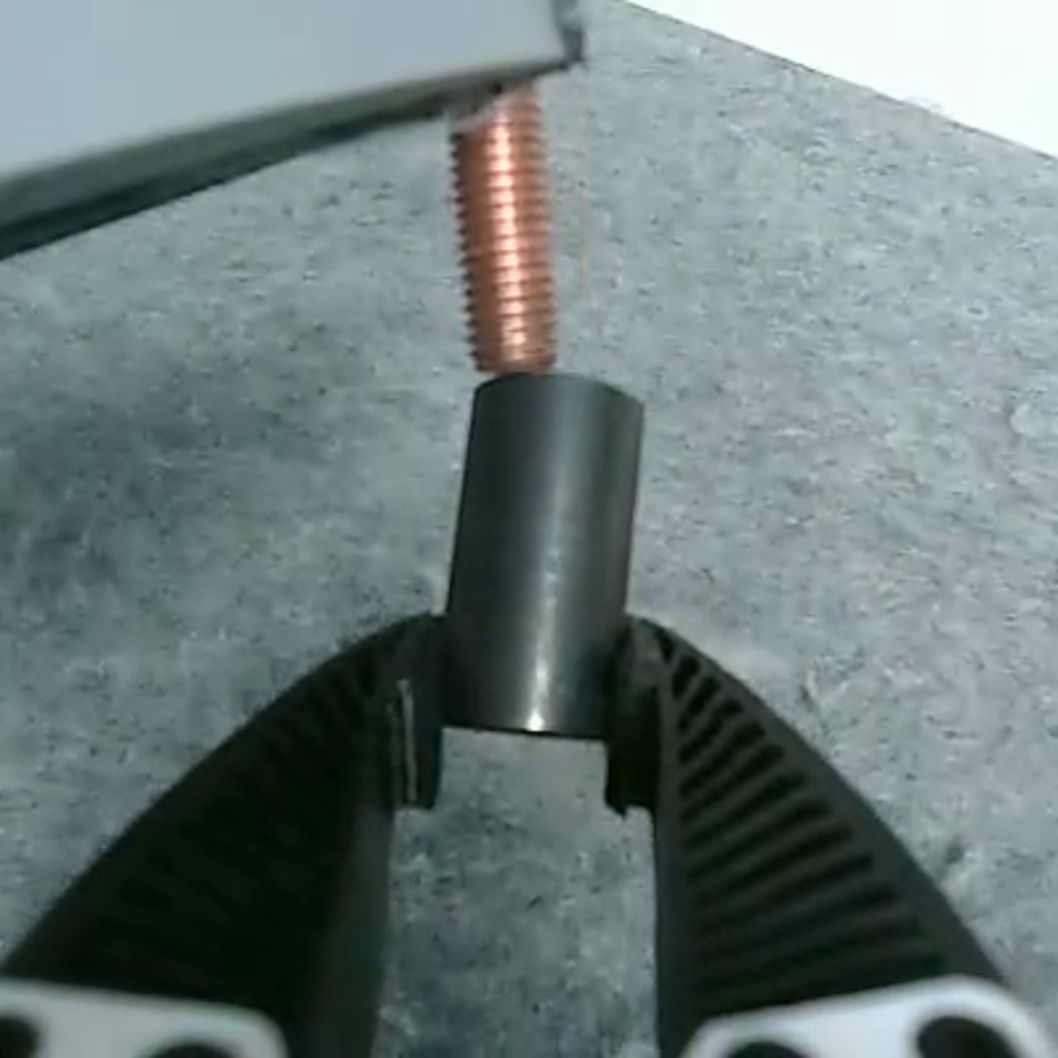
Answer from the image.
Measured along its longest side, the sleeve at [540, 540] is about 3.7 cm.
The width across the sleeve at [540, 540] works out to 1.9 cm.
